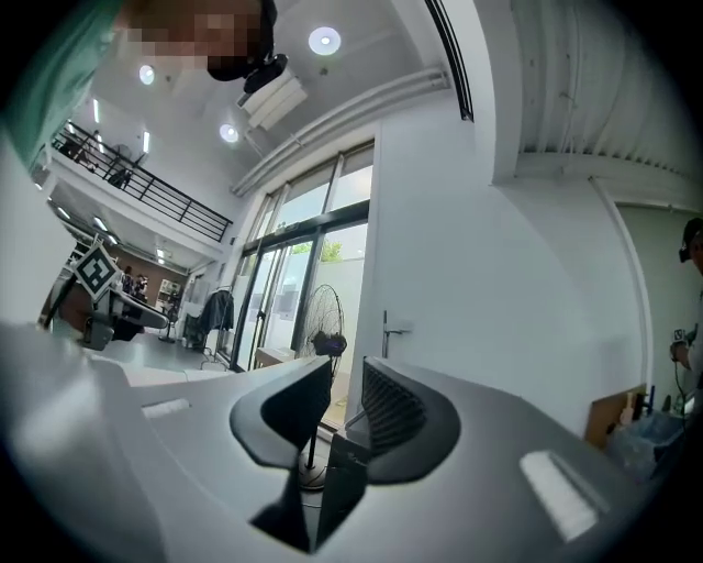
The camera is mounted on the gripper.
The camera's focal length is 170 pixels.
- Which one is more distant from the lens: the surface at (459, 206) or the surface at (345, 307)?
- the surface at (345, 307)
- How much is the distance from the surface at (459, 206) to the surface at (231, 337)?
- 12.4 feet
- camera to the surface at (231, 337) distance pls
- 8.5 feet
- Distance, the surface at (276, 154) to the surface at (345, 307)?
- 12.2 feet
